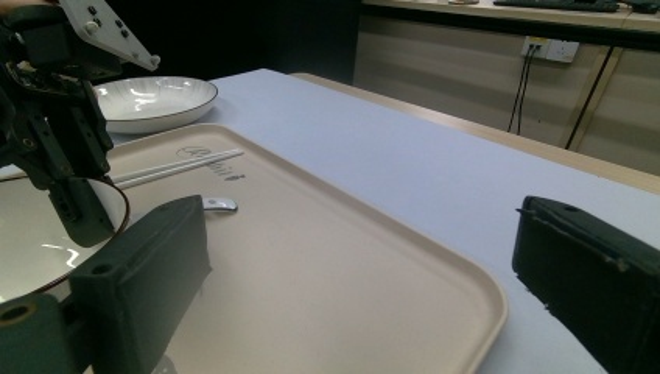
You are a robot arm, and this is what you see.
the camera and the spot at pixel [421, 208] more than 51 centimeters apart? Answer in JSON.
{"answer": false}
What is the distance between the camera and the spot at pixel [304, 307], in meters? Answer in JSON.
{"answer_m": 0.207}
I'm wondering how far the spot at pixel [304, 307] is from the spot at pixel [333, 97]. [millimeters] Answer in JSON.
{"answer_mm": 405}
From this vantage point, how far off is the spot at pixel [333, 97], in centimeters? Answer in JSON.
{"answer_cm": 54.7}
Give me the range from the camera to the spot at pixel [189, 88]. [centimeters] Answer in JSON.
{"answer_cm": 50.6}
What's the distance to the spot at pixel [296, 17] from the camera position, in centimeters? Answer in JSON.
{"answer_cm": 104.1}
